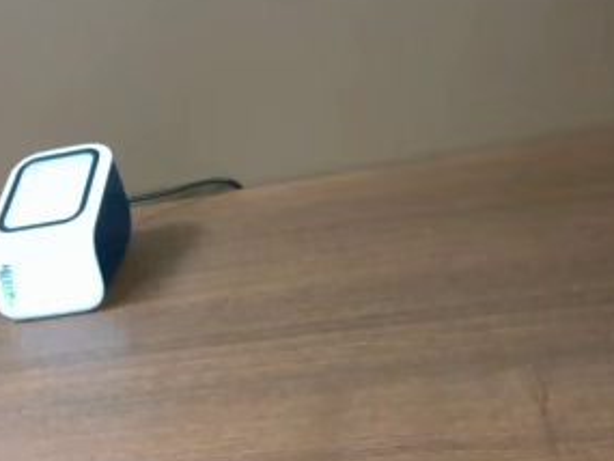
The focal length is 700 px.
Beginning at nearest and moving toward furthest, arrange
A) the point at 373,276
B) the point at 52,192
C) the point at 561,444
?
the point at 561,444, the point at 373,276, the point at 52,192

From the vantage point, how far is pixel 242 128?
0.62 meters

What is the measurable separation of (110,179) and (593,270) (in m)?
0.35

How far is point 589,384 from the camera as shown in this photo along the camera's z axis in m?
0.35

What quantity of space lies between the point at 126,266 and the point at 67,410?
0.541ft

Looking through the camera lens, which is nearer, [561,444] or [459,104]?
[561,444]

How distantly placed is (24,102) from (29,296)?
20.4 cm

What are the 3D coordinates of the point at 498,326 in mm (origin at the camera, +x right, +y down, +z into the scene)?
(109, 54, 405)

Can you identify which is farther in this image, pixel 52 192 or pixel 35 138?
pixel 35 138

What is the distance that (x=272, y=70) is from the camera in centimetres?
59.2

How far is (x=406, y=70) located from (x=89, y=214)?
284 mm

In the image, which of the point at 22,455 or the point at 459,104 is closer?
the point at 22,455

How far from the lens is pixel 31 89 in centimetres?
60.9

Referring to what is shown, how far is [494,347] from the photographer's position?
390mm

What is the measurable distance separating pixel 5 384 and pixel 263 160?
0.956 feet

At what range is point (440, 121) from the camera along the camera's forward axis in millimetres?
611

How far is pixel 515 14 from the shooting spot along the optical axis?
56.2cm

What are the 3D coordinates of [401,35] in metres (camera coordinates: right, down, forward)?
(0.078, -0.162, 0.574)

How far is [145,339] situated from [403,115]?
29.5cm

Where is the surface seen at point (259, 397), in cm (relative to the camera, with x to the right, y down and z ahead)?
(-2.7, 9.3, 39.4)

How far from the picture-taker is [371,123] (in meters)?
0.61

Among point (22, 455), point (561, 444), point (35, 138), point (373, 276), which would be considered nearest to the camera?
point (561, 444)

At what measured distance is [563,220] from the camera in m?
0.49
